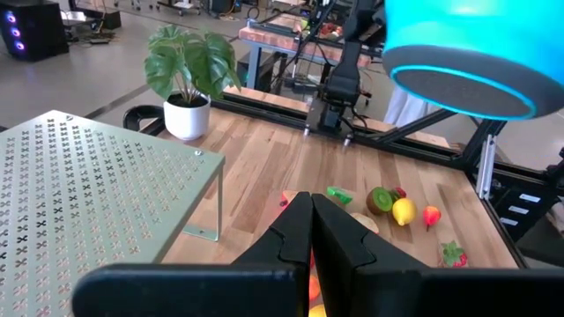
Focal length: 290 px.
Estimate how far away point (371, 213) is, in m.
0.54
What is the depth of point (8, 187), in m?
0.24
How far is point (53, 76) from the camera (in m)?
2.94
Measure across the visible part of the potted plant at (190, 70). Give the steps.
True size ≈ 21.6 cm
Edges: (184, 31), (202, 133)
Size in pixels = √((202 - 184)² + (133 - 31)²) = 104 px
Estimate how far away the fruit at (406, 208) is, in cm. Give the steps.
True size ≈ 4.5 cm
Edges: (396, 219), (413, 202)
Size in pixels = √((413 - 396)² + (219 - 202)²) = 24 px
Distance = focal length × true size / size in pixels = 290 × 4.5 / 24 = 54.4 cm
